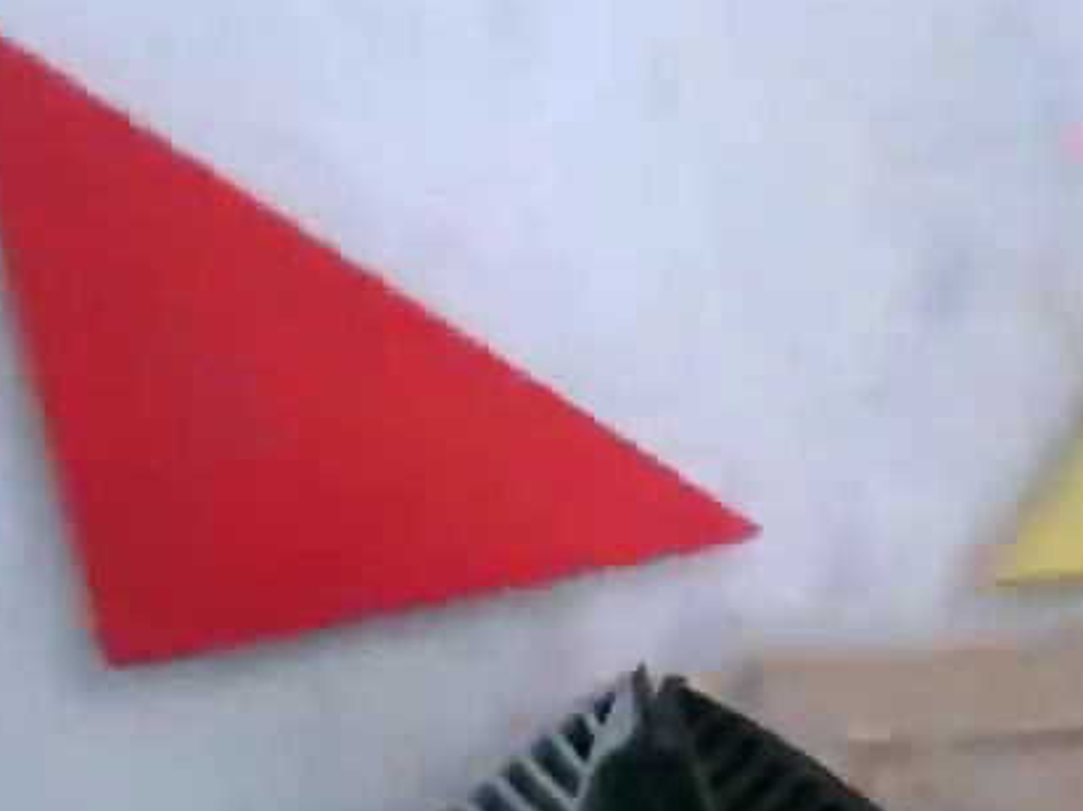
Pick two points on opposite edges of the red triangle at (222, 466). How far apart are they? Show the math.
True size ≈ 4.5 cm
Opposite edges: (103, 651), (353, 265)
Size in the image = √((353 − 103)² + (651 − 265)²) = 460 px
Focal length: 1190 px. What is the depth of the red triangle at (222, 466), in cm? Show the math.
Distance = focal length × true size / size in the image = 1190 × 4.5 / 460 = 11.6 cm
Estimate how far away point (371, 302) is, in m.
0.122
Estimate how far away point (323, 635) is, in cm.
12.7
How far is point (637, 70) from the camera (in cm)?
13.6
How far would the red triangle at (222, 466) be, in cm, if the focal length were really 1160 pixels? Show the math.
Distance = focal length × true size / size in the image = 1160 × 4.5 / 460 = 11.3 cm
